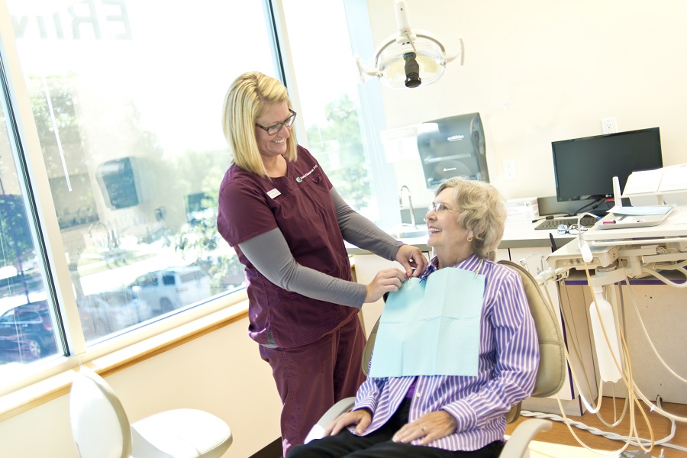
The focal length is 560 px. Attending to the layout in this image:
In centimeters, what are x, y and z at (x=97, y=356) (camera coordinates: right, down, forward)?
(-98, 51, 224)

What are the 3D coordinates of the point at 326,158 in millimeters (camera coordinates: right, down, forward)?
(-109, -448, 3555)

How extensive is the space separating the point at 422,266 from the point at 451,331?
10.4 inches

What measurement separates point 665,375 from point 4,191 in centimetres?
291

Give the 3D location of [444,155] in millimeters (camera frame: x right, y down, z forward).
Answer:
(571, -416, 3164)

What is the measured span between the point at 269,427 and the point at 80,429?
3.65ft

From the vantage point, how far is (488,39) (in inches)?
120

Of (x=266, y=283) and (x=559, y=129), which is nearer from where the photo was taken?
(x=266, y=283)

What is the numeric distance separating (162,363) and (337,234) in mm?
979

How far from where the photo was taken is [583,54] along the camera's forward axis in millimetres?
2783

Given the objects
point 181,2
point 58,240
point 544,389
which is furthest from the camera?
point 181,2

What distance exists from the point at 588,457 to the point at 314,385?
1.25m

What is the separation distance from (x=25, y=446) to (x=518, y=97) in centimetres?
271

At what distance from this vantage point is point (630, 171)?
259 centimetres

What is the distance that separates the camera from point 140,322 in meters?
2.48

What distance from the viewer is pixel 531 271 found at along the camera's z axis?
8.27 ft

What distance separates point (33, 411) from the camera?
1920 millimetres

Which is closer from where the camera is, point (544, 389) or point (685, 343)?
point (544, 389)

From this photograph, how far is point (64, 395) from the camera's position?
2004 mm

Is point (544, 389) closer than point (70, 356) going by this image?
Yes

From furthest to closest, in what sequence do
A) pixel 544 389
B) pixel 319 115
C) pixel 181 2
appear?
pixel 319 115 > pixel 181 2 > pixel 544 389

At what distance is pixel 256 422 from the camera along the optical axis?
2605 millimetres

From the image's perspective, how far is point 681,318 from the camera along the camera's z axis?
252 centimetres
